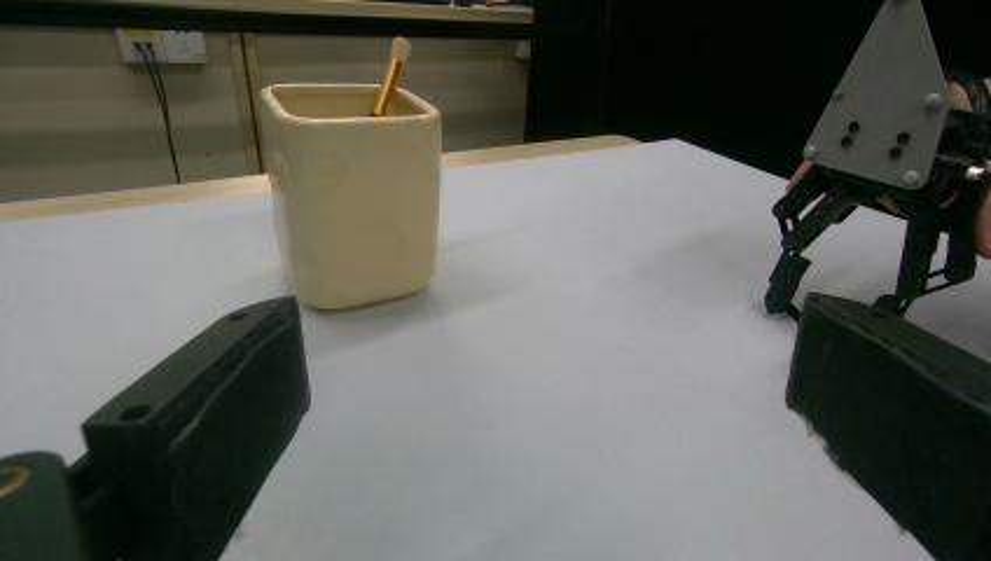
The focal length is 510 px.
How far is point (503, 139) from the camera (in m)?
1.976
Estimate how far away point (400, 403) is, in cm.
23.7
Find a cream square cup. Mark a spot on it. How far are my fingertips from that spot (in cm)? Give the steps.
Where the fingertips would meet: at (539, 314), depth ≈ 11.4 cm
Cream square cup: at (351, 162), depth ≈ 24.5 cm
Ahead = object depth - fingertip depth = 24.5 - 11.4 = 13.1 cm
Right of the fingertips ≈ -8.0 cm
Down from the fingertips ≈ -6.5 cm
Straight-line distance = sqrt(ahead^2 + right^2 + down^2) = sqrt(13.1^2 + (-8.0)^2 + (-6.5)^2) = 16.7 cm
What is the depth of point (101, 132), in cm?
119.7
